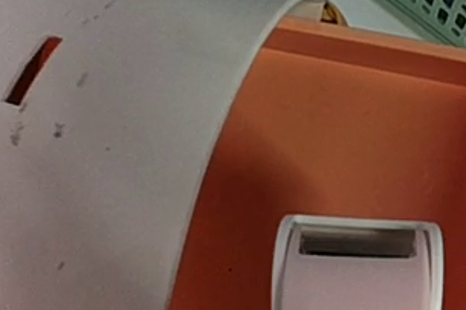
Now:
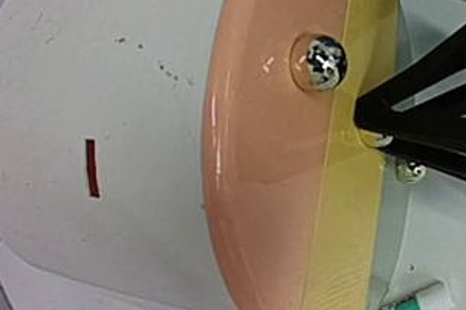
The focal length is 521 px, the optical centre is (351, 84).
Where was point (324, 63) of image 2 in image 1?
moved
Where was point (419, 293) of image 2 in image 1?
out of view
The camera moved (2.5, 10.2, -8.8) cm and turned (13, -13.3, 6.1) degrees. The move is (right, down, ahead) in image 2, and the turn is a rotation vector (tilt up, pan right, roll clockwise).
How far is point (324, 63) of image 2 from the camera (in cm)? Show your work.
Match in image 1: it moved, so can't triangulate
Estimated depth: about 19.7 cm
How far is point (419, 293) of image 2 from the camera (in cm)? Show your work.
Match in image 1: out of view, so can't triangulate
Estimated depth: about 33.6 cm
